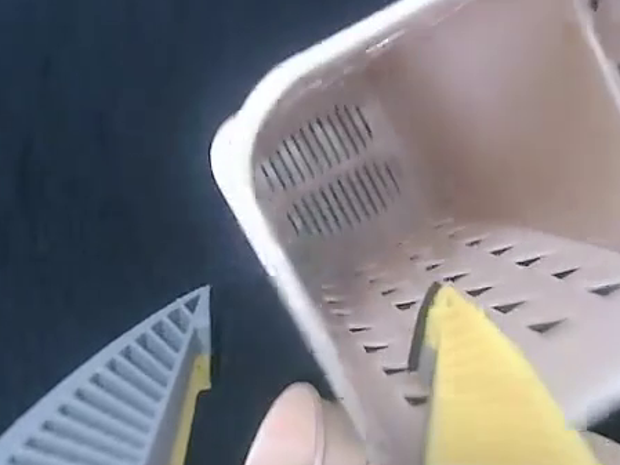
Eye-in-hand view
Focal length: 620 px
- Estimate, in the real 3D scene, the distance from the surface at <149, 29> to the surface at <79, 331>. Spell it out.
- Twelve centimetres.
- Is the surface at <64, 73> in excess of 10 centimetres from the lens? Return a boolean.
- True
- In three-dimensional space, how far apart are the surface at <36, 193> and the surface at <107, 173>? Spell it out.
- Three centimetres.
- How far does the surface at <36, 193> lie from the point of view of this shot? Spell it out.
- Twenty-three centimetres.
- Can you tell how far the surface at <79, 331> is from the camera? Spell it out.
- Twenty-four centimetres.
